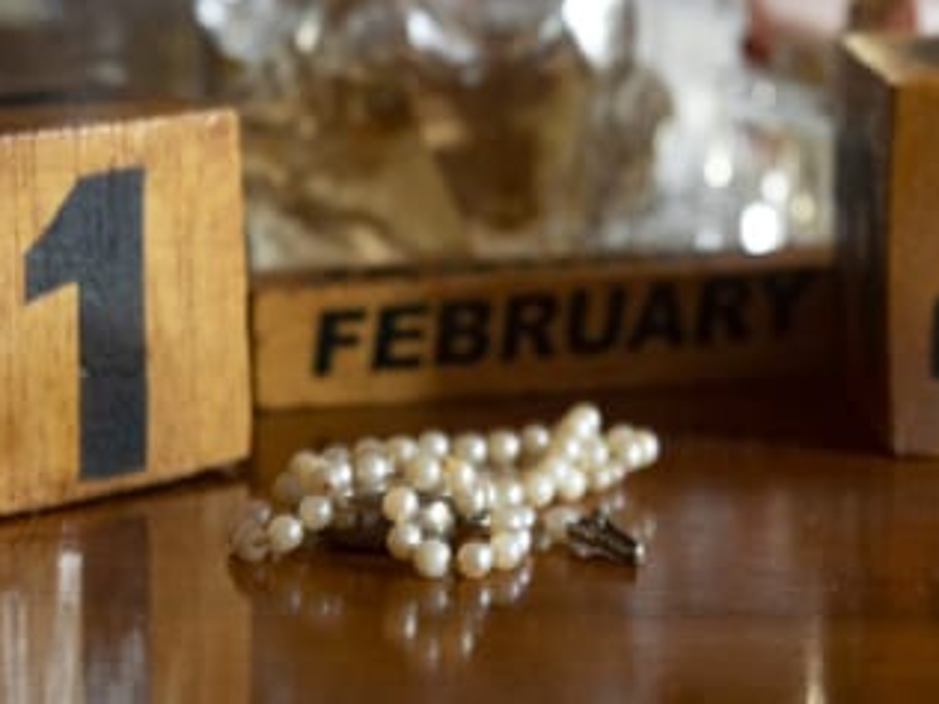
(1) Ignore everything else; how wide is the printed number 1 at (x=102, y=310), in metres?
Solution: ~0.015 meters.
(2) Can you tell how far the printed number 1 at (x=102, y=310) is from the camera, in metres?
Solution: ~0.525 meters.
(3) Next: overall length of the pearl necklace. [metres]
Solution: ~0.054 meters.
